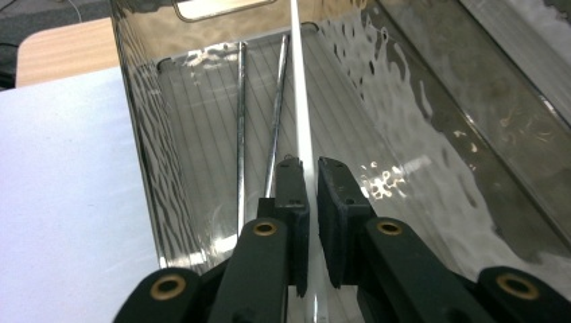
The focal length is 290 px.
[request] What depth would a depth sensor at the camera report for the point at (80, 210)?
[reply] about 7.6 inches
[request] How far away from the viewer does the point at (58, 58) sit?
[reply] about 11.0 inches
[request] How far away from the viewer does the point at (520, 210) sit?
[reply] about 5.1 inches
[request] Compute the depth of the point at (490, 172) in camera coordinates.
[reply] about 5.4 inches
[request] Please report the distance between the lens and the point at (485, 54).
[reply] about 6.7 inches
